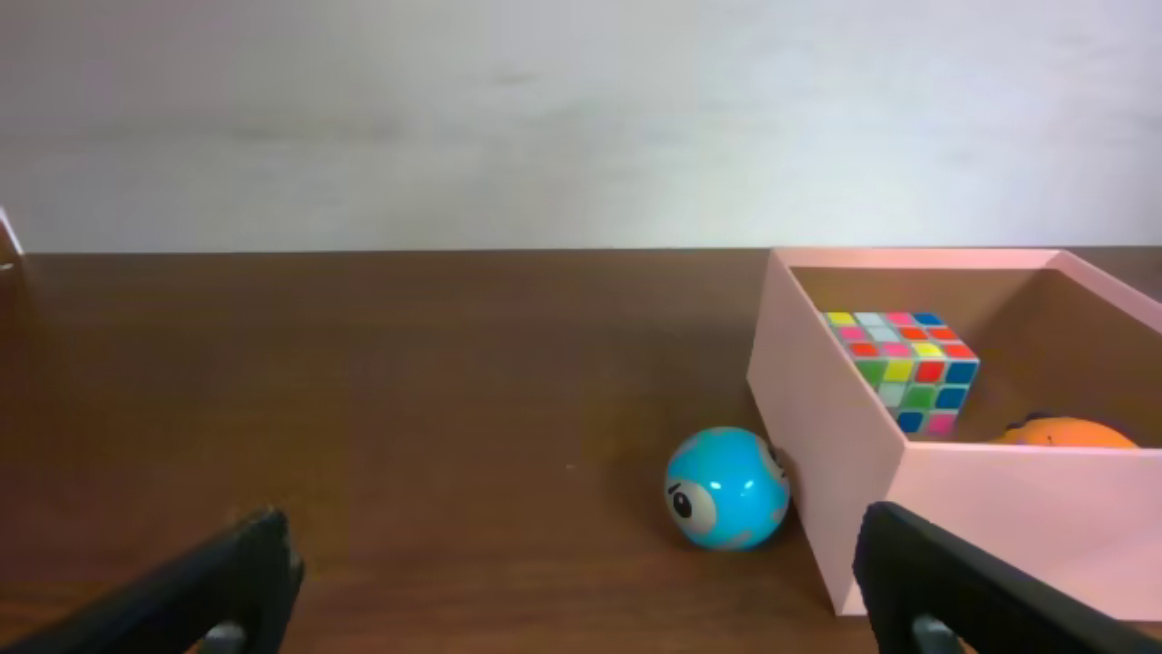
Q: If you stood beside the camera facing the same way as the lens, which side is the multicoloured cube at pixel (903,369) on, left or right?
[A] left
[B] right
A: B
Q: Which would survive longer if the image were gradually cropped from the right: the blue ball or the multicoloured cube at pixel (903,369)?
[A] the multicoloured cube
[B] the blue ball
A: B
